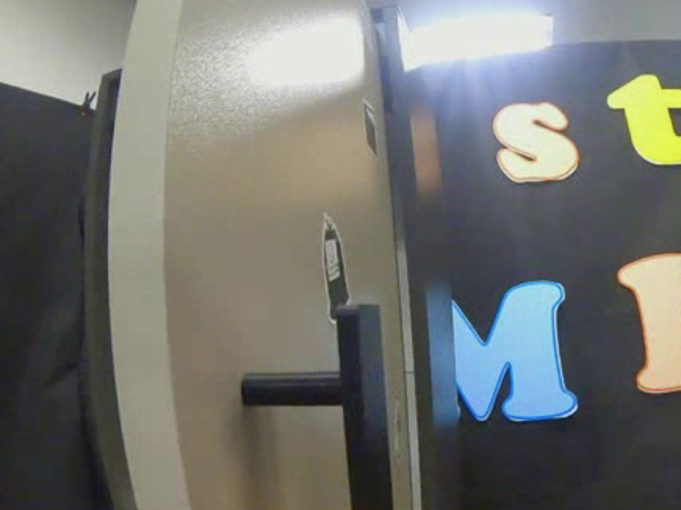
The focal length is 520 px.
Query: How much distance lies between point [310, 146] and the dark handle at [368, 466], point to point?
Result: Roughly 16.8 cm.
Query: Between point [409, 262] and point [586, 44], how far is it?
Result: Roughly 106.2 cm.
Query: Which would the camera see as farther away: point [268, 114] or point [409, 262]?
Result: Point [409, 262].
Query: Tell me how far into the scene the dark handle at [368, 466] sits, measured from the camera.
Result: Roughly 11.3 cm.
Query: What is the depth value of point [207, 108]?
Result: Roughly 13.1 cm.
